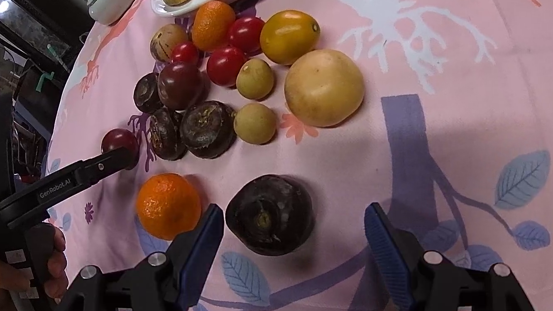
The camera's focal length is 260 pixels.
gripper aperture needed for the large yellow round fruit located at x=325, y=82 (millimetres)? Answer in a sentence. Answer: The true width of the large yellow round fruit located at x=325, y=82 is 45 millimeters.
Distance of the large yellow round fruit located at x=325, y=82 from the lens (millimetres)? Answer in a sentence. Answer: In this image, the depth of the large yellow round fruit located at x=325, y=82 is roughly 130 millimeters.
